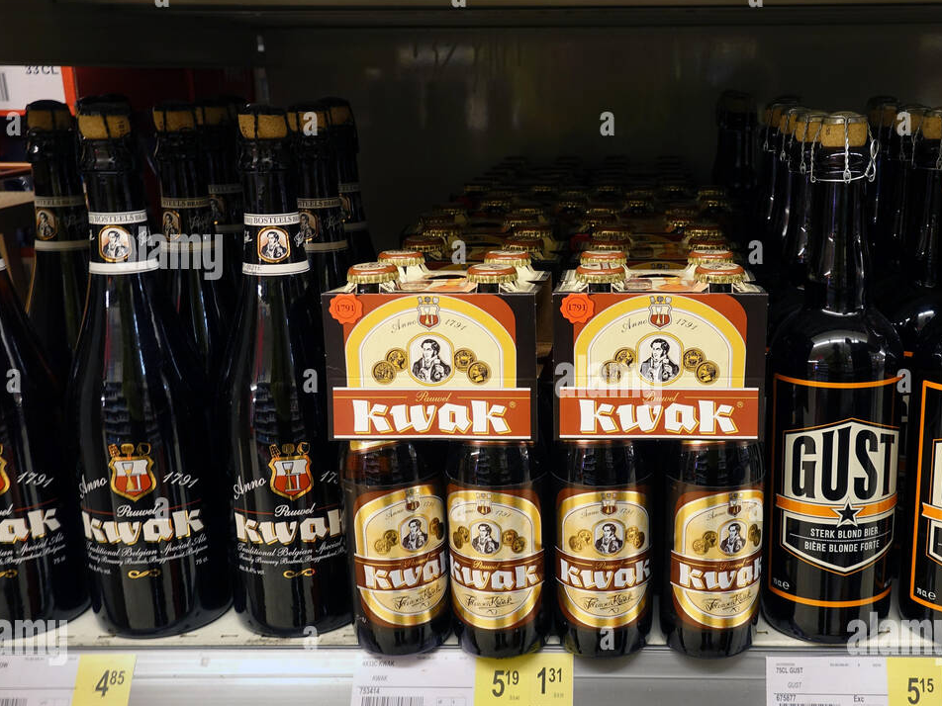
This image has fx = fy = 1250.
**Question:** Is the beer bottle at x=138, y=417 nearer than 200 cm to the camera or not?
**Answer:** yes

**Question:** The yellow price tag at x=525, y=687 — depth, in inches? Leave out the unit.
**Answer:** 28.8

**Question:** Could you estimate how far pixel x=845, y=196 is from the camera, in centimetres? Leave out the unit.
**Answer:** 72.9

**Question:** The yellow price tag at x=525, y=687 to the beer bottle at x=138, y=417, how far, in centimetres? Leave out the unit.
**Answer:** 28.4

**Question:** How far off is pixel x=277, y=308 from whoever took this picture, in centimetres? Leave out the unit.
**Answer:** 76.3

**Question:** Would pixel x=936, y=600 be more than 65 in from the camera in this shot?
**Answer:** no

